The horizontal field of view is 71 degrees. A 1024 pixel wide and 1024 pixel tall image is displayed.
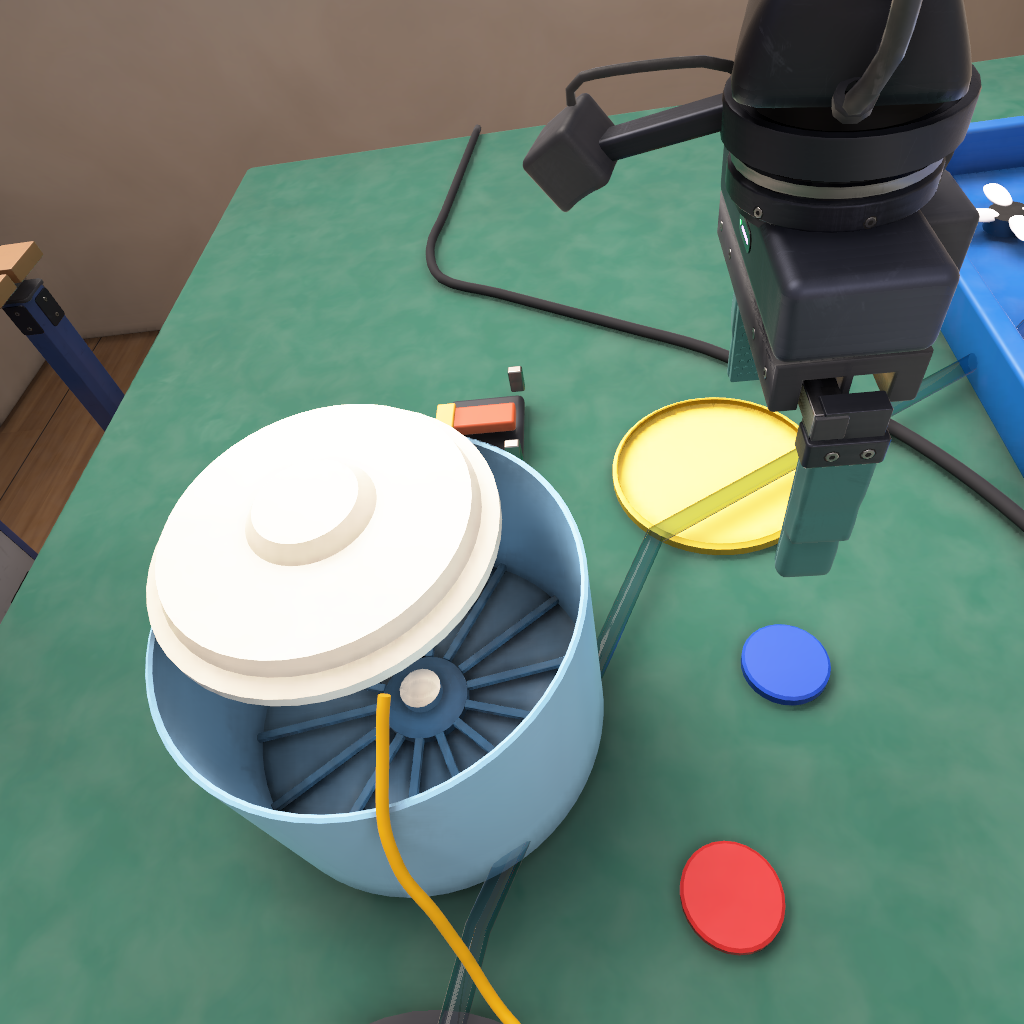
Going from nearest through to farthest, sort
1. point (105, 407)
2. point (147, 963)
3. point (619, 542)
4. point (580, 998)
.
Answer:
point (580, 998), point (147, 963), point (619, 542), point (105, 407)

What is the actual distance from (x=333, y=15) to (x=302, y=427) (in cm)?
158.1

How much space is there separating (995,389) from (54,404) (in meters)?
2.356

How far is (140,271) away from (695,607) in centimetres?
216.8

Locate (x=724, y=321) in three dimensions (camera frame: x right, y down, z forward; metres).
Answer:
(0.228, -0.204, 0.772)

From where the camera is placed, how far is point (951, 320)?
68.6 centimetres

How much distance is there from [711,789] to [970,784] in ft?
0.521

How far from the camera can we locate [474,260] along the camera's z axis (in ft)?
3.027

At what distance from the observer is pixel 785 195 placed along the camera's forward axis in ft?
0.704

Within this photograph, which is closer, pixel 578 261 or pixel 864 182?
pixel 864 182

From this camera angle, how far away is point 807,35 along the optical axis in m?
0.177

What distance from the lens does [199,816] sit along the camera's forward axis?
515 millimetres

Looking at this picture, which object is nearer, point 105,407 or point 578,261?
point 578,261

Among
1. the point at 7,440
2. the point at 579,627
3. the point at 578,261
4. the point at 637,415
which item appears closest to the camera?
the point at 579,627

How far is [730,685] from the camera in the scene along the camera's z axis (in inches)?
20.33

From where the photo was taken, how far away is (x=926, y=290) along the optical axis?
0.201 m

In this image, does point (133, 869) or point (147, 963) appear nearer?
point (147, 963)

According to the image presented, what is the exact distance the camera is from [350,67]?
1702 millimetres

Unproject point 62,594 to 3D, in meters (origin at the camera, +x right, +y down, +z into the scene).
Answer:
(-0.417, 0.077, 0.668)

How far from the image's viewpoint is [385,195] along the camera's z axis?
1.072m

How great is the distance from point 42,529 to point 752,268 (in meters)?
2.019

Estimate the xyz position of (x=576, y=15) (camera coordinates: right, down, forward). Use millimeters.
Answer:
(144, -1108, 1607)

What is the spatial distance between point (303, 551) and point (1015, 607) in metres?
0.497
